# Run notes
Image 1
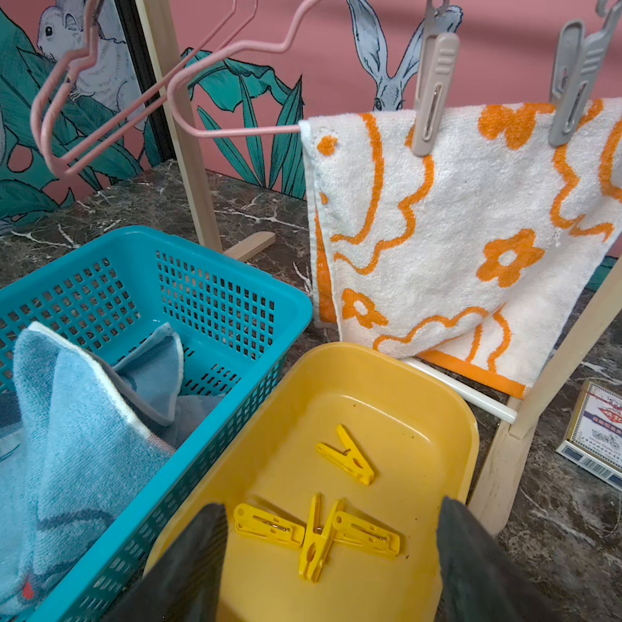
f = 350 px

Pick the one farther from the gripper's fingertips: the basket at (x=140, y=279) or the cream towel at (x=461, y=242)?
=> The basket.
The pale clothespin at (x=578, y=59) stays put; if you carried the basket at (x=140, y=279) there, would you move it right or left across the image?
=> Right.
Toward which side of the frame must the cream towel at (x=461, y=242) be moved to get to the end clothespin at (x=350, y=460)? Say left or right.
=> Left.
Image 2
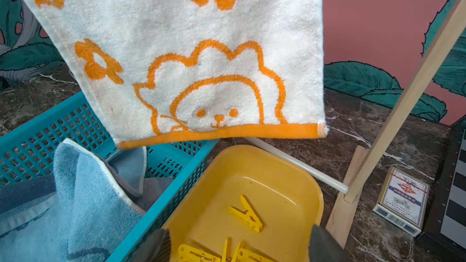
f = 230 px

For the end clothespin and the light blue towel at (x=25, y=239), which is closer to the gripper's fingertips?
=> The end clothespin.
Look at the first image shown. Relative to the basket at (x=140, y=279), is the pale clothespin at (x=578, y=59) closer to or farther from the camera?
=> Closer.
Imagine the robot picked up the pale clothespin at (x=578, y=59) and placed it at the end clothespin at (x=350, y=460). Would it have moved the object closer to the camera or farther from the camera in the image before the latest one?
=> Farther.
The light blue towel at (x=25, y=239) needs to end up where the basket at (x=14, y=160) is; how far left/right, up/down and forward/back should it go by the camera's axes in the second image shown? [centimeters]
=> 4.5 centimetres to the left; 8.9 centimetres up; 3.1 centimetres forward.
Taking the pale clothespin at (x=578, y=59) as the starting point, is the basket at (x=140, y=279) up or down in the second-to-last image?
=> Down.
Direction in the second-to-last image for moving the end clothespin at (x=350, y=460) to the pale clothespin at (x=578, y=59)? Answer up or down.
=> Up.
